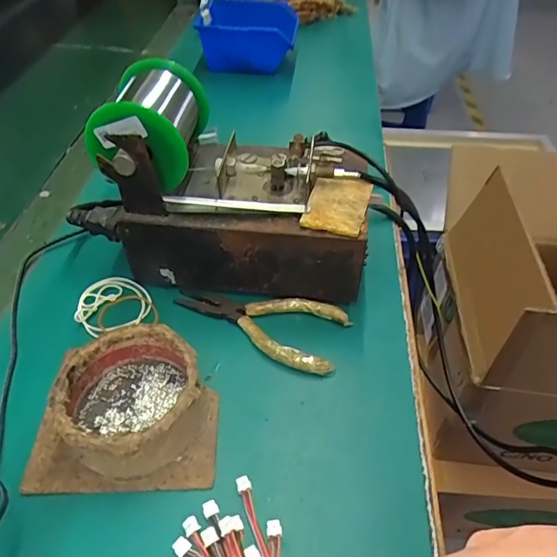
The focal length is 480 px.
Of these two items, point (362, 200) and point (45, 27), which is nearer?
point (362, 200)

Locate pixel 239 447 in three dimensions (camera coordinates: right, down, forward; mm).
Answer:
(-24, 103, 292)

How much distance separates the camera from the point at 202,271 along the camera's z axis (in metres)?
0.368

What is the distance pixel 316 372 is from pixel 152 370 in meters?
0.112

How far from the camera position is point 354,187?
35.3 cm

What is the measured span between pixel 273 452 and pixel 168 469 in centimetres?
6.3

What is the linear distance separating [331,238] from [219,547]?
0.643ft

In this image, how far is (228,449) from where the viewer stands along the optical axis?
29.1cm

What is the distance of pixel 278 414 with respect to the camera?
0.309 m

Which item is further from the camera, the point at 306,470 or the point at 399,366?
the point at 399,366

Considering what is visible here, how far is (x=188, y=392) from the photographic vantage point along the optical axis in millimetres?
275

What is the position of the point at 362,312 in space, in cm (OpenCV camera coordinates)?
(6.5, 2.7, 36.8)

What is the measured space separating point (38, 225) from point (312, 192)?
0.848ft

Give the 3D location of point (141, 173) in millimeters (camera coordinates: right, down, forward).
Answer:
(-90, -70, 315)

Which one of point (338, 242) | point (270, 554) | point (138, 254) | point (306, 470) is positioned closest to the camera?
point (270, 554)

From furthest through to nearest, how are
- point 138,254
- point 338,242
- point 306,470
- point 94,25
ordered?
point 94,25 → point 138,254 → point 338,242 → point 306,470

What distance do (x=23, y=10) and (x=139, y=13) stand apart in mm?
284

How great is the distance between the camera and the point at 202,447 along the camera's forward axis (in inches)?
11.47

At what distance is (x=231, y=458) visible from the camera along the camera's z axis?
287mm

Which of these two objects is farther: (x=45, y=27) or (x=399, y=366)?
(x=45, y=27)

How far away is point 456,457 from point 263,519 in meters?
0.642

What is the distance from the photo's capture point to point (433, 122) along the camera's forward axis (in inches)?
60.11

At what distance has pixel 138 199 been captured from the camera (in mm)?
332
